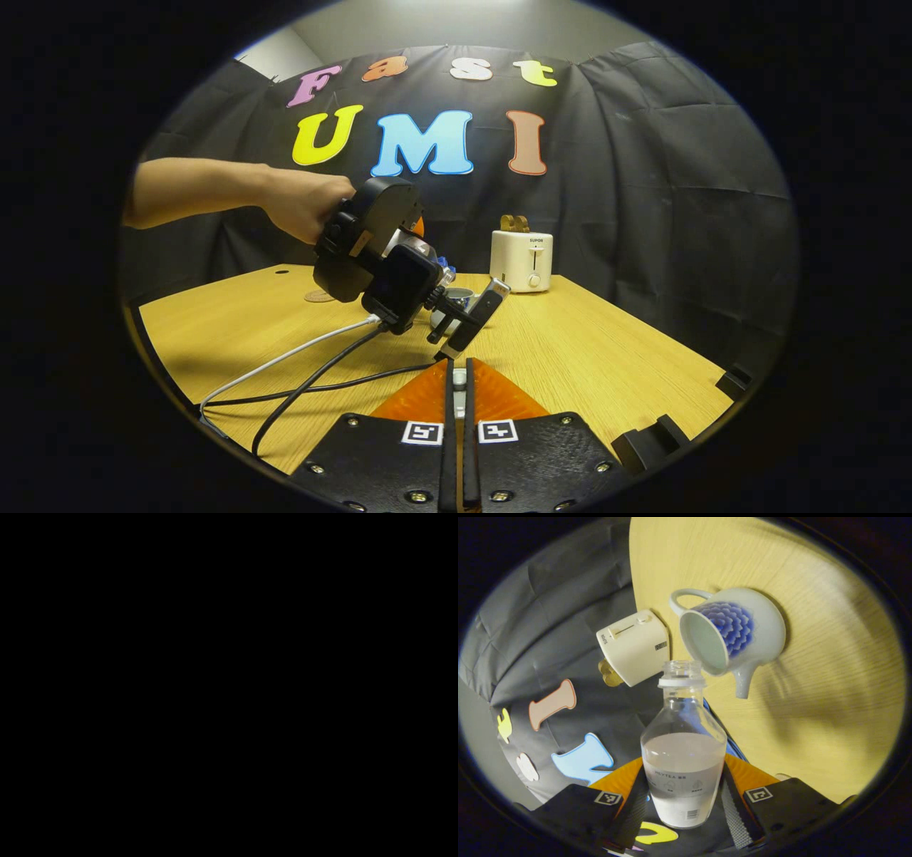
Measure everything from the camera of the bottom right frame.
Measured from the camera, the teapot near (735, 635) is 9.5 cm away.
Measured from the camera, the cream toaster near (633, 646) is 30.7 cm away.
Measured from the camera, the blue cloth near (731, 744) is 38.5 cm away.
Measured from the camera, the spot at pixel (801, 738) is 15.3 cm away.
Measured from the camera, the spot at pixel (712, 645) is 14.2 cm away.
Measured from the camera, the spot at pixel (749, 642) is 10.0 cm away.
